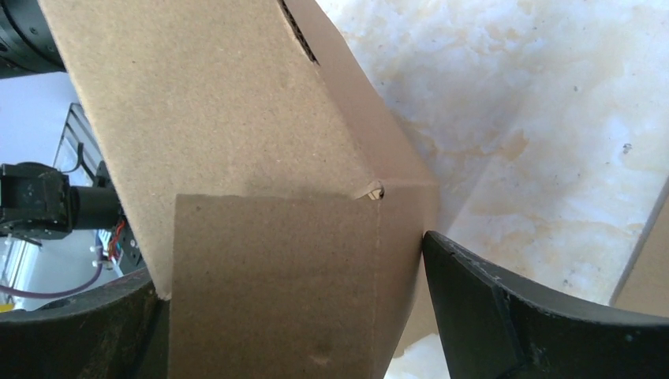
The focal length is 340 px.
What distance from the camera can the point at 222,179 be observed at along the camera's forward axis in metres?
0.086

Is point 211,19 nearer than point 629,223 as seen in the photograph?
Yes

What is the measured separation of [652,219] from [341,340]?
0.647 feet

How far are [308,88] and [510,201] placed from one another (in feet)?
0.599

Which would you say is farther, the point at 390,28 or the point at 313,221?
the point at 390,28

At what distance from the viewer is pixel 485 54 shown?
0.234 metres

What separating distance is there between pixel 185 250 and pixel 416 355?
22.5 centimetres

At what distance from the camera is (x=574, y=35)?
0.205 metres

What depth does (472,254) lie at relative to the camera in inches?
4.59

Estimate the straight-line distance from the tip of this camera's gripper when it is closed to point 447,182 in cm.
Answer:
13.0

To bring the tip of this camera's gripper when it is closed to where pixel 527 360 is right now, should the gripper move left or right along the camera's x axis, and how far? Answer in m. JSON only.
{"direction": "right", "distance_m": 0.045}

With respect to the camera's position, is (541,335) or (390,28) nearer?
(541,335)

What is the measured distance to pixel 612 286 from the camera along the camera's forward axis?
0.618 feet

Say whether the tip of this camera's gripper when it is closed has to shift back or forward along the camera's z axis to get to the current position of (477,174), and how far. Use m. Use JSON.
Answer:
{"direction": "forward", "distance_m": 0.084}

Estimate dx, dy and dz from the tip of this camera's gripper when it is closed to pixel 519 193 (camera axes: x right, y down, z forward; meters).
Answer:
(0.122, -0.019, 0.069)

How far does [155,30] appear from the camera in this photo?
0.300 ft

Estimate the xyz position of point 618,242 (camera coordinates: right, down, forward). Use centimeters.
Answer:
(15.8, 2.8, 18.8)

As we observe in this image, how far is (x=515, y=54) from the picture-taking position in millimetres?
223

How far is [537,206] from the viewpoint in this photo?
0.211m

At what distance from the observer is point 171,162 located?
0.087m

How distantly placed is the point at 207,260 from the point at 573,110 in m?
0.224

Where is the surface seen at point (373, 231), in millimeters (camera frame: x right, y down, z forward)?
(9, 9, 76)

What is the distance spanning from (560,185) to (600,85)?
0.061m

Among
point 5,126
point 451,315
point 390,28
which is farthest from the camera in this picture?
point 5,126

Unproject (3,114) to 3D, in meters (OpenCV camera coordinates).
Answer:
(-0.589, -0.138, 0.600)

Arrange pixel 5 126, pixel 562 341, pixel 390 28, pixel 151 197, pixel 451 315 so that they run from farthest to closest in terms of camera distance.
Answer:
pixel 5 126 > pixel 390 28 > pixel 451 315 > pixel 151 197 > pixel 562 341

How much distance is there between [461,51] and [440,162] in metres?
0.080
